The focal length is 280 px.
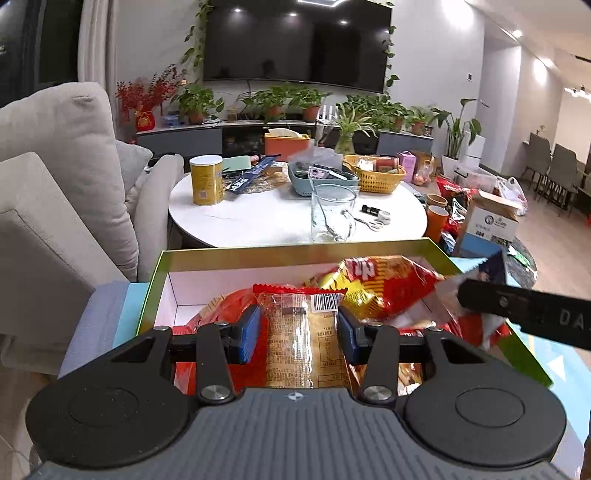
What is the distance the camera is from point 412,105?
2.343 m

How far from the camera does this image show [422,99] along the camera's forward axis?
2333mm

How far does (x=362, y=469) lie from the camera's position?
0.122ft

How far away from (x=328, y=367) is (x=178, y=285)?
17.9 cm

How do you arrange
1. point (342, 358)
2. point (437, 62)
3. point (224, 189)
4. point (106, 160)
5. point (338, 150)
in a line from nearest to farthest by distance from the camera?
point (342, 358) → point (106, 160) → point (224, 189) → point (338, 150) → point (437, 62)

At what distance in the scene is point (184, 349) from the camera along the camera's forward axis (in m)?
0.089

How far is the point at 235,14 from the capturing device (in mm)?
1544

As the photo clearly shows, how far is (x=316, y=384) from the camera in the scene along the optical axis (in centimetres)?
11.5

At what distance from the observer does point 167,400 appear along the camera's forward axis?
53mm

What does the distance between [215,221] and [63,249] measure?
1.312 feet

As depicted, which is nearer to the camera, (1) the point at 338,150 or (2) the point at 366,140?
(1) the point at 338,150

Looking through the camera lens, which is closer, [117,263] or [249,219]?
[117,263]

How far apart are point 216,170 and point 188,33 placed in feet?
6.008

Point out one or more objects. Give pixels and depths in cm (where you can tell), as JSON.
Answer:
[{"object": "large red chip bag", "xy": [384, 284], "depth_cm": 23.1}, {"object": "yellow can", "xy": [206, 180], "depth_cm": 64.9}, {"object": "green-and-gold open box", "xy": [236, 256], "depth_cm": 24.1}, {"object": "yellow basket", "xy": [375, 176], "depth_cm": 78.2}, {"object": "grey sofa", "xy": [55, 177]}, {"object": "glass jar", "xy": [332, 212]}]

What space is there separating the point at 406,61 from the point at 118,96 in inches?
100.76

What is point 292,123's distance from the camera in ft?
6.673

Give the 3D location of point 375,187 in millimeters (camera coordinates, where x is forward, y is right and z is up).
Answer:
(805, 244, 182)

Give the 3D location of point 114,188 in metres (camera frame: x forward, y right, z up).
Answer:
(0.330, -0.259, 0.086)
